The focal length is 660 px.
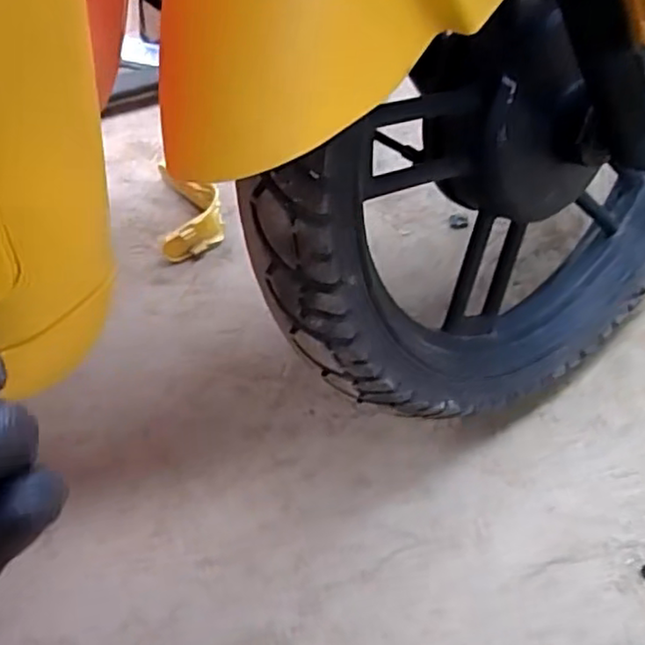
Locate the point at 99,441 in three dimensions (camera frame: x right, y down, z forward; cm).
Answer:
(-16.7, 8.9, 49.8)

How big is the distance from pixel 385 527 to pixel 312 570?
5.7 centimetres

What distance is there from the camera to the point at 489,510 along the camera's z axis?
46.1 centimetres

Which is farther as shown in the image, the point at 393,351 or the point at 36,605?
the point at 36,605

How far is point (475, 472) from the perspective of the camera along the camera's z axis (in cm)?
47.5

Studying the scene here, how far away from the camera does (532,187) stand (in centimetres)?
38.1

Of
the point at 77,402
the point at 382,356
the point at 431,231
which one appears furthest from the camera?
the point at 431,231

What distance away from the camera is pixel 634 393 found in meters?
0.499

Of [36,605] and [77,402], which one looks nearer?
[36,605]

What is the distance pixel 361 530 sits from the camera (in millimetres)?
456

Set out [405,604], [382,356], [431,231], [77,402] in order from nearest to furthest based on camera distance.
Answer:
[382,356] → [405,604] → [77,402] → [431,231]

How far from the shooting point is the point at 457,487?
0.470 m

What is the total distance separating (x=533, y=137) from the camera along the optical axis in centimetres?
36.2

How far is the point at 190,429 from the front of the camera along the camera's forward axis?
1.637 ft

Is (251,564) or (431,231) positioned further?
(431,231)

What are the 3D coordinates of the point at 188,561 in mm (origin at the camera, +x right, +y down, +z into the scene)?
(-92, 164, 454)

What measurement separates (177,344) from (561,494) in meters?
0.311

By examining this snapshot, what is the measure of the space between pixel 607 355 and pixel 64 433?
41.9 cm

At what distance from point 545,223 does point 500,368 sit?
198 millimetres

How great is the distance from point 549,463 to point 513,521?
0.051 meters

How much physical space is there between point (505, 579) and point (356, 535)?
0.334ft

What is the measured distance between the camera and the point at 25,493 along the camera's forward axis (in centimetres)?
14.6

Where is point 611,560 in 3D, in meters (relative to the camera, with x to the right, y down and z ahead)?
(0.191, 0.157, 0.439)
